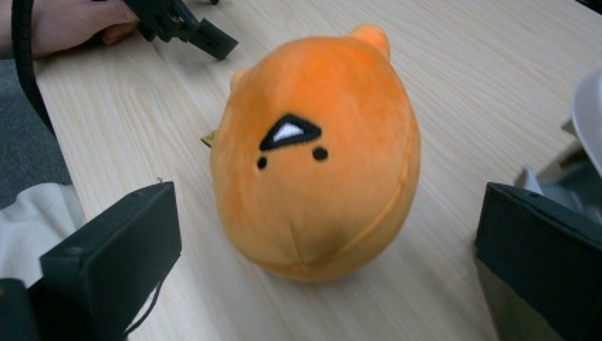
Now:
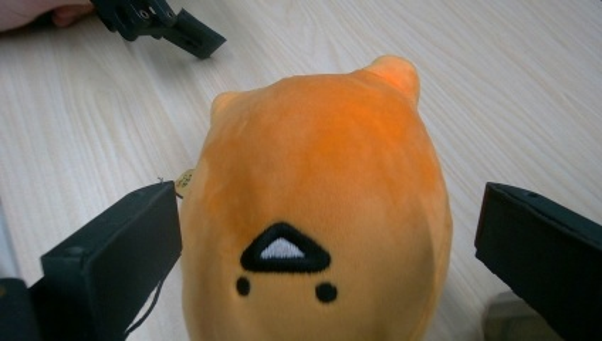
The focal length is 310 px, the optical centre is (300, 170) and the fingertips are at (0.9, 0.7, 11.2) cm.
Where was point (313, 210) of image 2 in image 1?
[307, 101]
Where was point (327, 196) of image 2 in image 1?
[317, 92]
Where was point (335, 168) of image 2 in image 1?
[321, 76]
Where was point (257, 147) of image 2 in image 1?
[267, 76]
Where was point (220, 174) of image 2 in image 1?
[241, 107]
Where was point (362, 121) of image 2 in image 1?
[340, 52]
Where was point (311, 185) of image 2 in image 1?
[305, 86]
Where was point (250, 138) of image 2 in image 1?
[262, 75]
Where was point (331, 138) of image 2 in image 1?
[318, 60]
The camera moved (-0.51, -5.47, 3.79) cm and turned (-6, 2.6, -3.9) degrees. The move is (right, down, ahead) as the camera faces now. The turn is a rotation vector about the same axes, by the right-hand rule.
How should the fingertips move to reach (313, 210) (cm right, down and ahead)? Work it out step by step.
Match in image 1: (307, 101)
Lens distortion: small
Corrected for the turn = (307, 101) rotated by (6, -2.6, 3.9) degrees = (299, 66)
Shift in y = 66 - 210 = -144 px
Pixels from centre = 66 - 170 = -104 px
Depth = (focal length × move down - pixels from centre × move ahead) / shift = (310 × (-5.47) - (-104) × 3.79) / (-144) = (-1695.7 - (-394.16)) / (-144) = -1301.54 / (-144) = 9.0 cm
Right of the camera = (x - centre x) × depth / focal length = (313 - 300) × 9.0 / 310 = 0.4 cm
Down from the camera = (y - centre y) × depth / focal length = (210 - 170) × 9.0 / 310 = 1.2 cm
Offset = (right, down, depth) - fingertips = (0.4, 1.2, 9.0) - (0.9, 0.7, 11.2) = (-0.5, 0.5, -2.2) cm
Between the fingers? yes
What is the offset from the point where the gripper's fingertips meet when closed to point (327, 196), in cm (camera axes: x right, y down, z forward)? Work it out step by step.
Match in image 1: (317, 92)
Lens distortion: small
Corrected for the turn = (317, 92) rotated by (6, -2.6, 3.9) degrees = (310, 58)
Shift in y = 58 - 196 = -138 px
Pixels from centre = 58 - 170 = -112 px
Depth = (focal length × move down - pixels from centre × move ahead) / shift = (310 × (-5.47) - (-112) × 3.79) / (-138) = (-1695.7 - (-424.48)) / (-138) = -1271.22 / (-138) = 9.2 cm
Right of the camera = (x - centre x) × depth / focal length = (327 - 300) × 9.2 / 310 = 0.8 cm
Down from the camera = (y - centre y) × depth / focal length = (196 - 170) × 9.2 / 310 = 0.8 cm
Offset = (right, down, depth) - fingertips = (0.8, 0.8, 9.2) - (0.9, 0.7, 11.2) = (-0.1, 0.1, -2.0) cm
Between the fingers? yes
